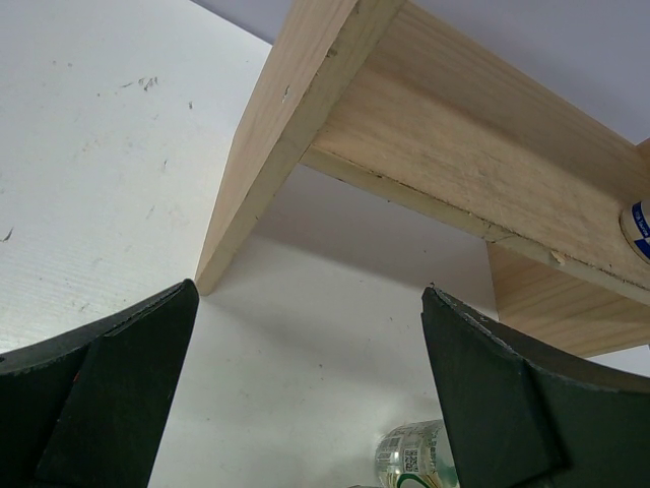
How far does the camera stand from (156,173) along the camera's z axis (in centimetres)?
38.4

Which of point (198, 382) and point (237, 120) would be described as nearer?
point (198, 382)

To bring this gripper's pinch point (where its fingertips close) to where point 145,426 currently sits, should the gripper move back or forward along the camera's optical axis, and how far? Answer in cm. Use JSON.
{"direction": "back", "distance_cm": 4.0}

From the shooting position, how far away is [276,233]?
41.7 cm

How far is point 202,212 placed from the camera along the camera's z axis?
1.273ft

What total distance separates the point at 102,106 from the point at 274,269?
0.235 m

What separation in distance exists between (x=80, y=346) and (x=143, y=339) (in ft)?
0.074

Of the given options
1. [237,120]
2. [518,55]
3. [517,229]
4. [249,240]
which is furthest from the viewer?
[518,55]

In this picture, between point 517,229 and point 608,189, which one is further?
point 608,189

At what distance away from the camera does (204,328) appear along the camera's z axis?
0.340 metres

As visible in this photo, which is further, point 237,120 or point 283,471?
point 237,120

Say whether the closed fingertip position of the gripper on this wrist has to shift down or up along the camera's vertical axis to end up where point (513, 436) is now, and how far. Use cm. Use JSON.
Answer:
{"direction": "down", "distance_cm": 2.1}

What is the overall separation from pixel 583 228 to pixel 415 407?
9.16 inches

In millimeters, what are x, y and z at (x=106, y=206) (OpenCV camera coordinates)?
(-191, -35, 347)

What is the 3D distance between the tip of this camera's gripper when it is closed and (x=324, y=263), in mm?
278

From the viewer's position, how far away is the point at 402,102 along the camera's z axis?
0.793 ft

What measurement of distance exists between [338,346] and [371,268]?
10.4cm

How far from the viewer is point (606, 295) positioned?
1.313 feet

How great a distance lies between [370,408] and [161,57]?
1.445 feet

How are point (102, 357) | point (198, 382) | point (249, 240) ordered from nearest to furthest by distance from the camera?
1. point (102, 357)
2. point (198, 382)
3. point (249, 240)

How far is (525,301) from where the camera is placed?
0.488 metres

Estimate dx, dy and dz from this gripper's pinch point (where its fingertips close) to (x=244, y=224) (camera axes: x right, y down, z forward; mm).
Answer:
(-44, -32, 100)

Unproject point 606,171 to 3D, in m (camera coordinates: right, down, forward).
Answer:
(0.250, -0.066, 0.347)

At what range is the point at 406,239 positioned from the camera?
503 millimetres

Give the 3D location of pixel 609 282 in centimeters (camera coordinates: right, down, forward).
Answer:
(20.1, 2.5, 27.5)

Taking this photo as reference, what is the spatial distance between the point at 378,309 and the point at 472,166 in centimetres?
22.3

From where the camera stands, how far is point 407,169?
215mm
